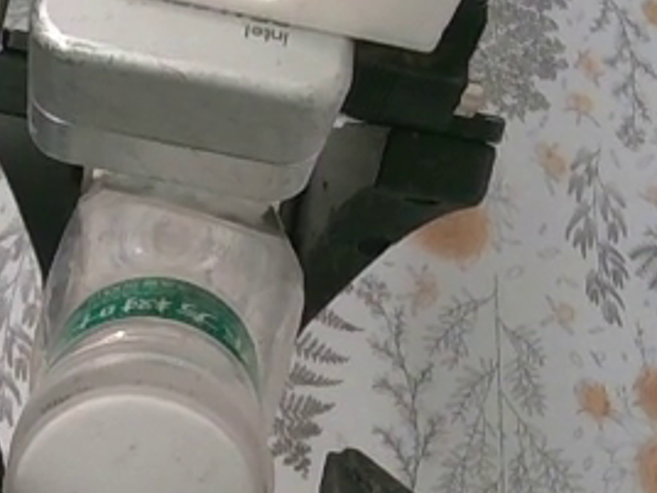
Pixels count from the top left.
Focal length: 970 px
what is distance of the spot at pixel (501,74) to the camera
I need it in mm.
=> approx. 593 mm
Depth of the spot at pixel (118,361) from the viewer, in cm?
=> approx. 14 cm
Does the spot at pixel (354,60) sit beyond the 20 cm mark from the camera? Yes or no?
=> no
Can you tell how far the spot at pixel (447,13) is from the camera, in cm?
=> approx. 13 cm
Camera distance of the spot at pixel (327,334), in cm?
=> approx. 49 cm
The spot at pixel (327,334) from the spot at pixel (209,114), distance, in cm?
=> approx. 37 cm
